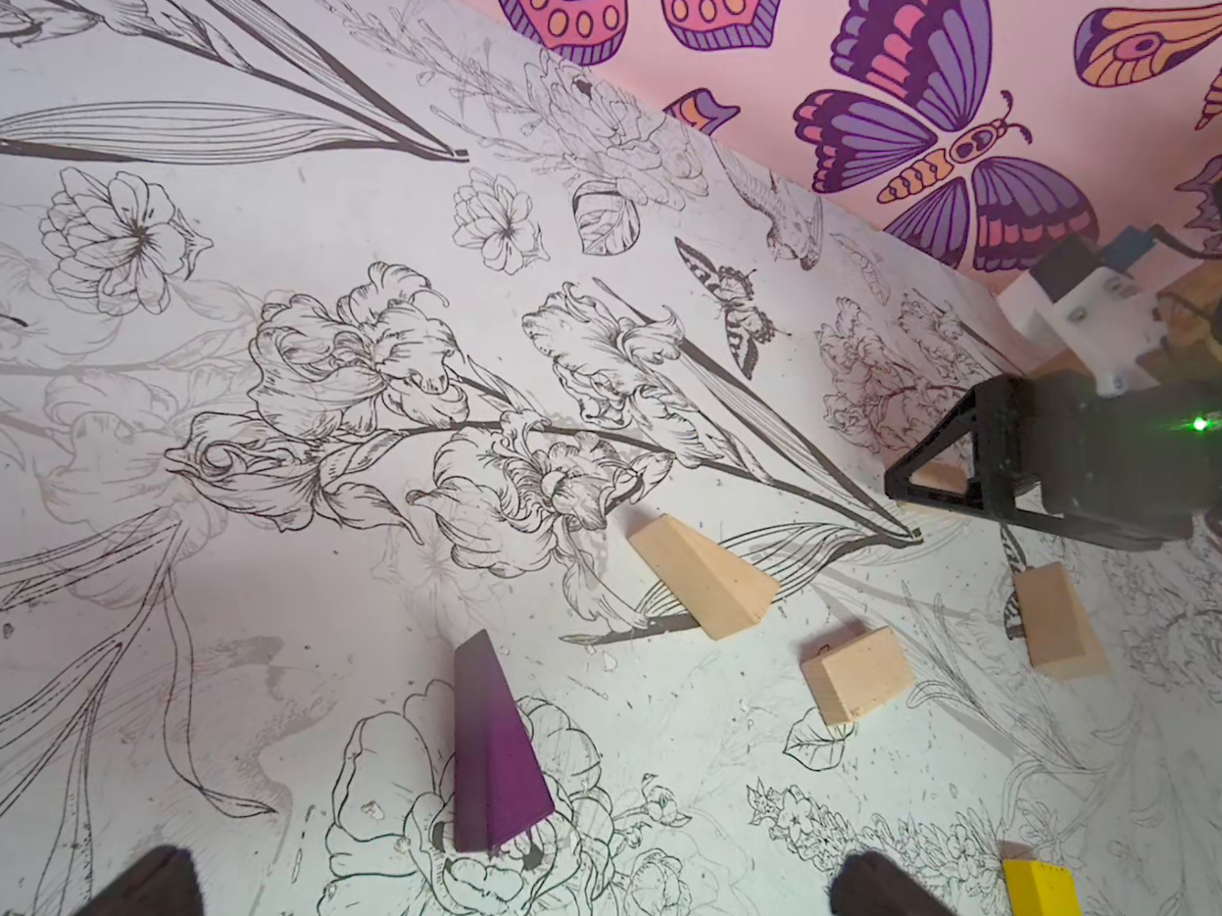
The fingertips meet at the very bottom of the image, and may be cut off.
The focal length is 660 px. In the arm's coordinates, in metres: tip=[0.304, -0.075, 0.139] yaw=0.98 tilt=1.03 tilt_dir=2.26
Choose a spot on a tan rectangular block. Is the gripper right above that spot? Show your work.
Tan rectangular block: pixel (861, 670)
Spot straight below the gripper: (330, 893)
Error right in the image ≈ 0.237 m
Error up in the image ≈ 0.089 m
Image right, in the arm's axes = (cos(yaw), sin(yaw)) = (cos(0.98), sin(0.98)) = (0.557, 0.830)
Image up, in the arm's axes = (-sin(yaw), cos(yaw)) = (-0.830, 0.557)
Move = error right * image right + error up * image up = 0.237 * (0.557, 0.830) + 0.089 * (-0.830, 0.557) = (0.058, 0.246) m
Target = tip + move = (0.304, -0.075) + (0.058, 0.246) = (0.362, 0.171) m
Distance to move = sqrt(0.058^2 + 0.246^2) = 0.253 m
Lined up (within 0.02 m)? 0.253 >= 0.02, so no
